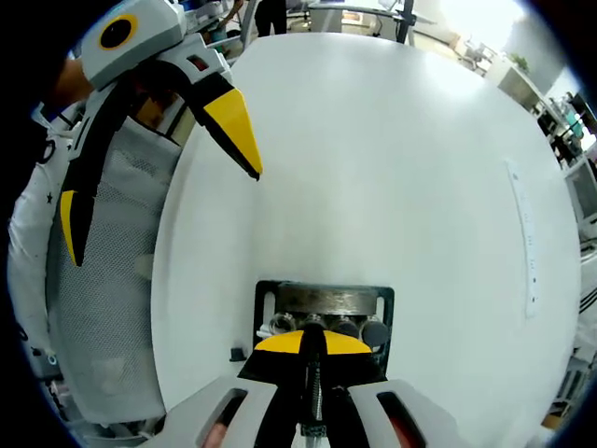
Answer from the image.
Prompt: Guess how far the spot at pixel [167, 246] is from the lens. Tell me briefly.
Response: Approximately 21.1 cm.

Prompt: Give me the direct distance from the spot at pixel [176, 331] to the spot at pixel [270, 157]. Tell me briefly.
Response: Roughly 24.9 cm.

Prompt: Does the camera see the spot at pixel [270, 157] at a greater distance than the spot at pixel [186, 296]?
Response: yes

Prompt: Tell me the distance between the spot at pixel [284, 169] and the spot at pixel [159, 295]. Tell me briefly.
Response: Roughly 22.9 cm in a straight line.

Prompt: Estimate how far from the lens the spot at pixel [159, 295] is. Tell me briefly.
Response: The camera is 19.7 cm from the spot at pixel [159, 295].

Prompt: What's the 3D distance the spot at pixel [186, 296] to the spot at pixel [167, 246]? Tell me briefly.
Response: Around 7.1 cm.

